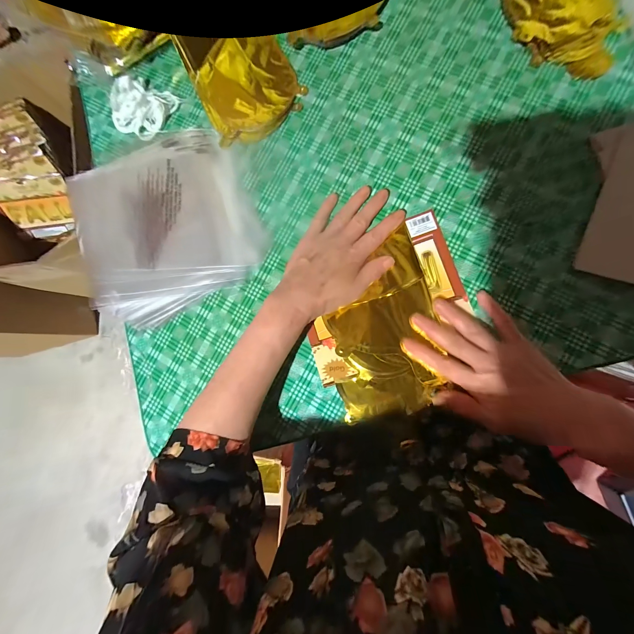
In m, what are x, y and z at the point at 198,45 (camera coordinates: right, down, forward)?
(-0.167, -0.382, 0.391)

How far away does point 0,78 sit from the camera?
0.66 meters

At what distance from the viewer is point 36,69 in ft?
2.22

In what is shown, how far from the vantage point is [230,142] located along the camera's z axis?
1.269 ft

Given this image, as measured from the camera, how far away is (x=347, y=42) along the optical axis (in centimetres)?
37.4

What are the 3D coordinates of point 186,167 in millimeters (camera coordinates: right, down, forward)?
(-182, -209, 387)

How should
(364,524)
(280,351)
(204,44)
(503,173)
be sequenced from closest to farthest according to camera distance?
(364,524) → (280,351) → (503,173) → (204,44)

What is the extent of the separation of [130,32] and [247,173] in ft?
0.81

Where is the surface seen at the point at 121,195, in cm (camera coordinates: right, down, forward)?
(-27.0, -16.8, 38.4)

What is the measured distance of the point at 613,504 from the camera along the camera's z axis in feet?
1.51

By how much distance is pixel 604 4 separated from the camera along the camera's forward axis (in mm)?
330

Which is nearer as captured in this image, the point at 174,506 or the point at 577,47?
the point at 174,506

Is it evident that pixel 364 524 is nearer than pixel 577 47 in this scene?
Yes

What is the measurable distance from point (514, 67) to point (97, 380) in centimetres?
156.7

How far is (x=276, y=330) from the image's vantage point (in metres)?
0.29

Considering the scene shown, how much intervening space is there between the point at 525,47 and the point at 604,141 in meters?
0.15

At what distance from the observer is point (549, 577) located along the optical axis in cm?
16.7

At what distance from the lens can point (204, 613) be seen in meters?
0.19

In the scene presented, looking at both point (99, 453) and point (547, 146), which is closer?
point (547, 146)

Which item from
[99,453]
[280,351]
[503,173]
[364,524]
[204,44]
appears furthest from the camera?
[99,453]

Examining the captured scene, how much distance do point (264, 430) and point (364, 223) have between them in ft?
0.91

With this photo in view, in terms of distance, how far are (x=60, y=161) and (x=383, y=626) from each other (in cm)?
118.6

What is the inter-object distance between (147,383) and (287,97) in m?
0.43
